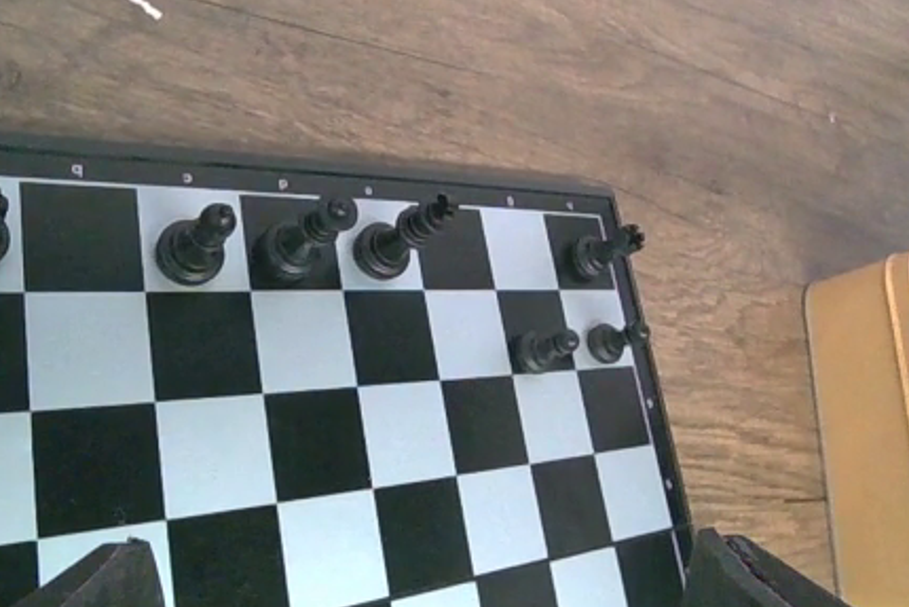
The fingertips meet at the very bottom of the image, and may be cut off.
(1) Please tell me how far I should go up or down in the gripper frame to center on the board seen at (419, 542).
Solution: Down: 4.2 in.
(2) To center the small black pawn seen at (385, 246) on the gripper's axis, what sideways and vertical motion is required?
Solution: Left: 0.5 in, then down: 1.2 in.
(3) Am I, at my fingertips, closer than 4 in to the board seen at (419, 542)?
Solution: No.
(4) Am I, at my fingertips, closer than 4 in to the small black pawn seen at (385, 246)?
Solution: No.
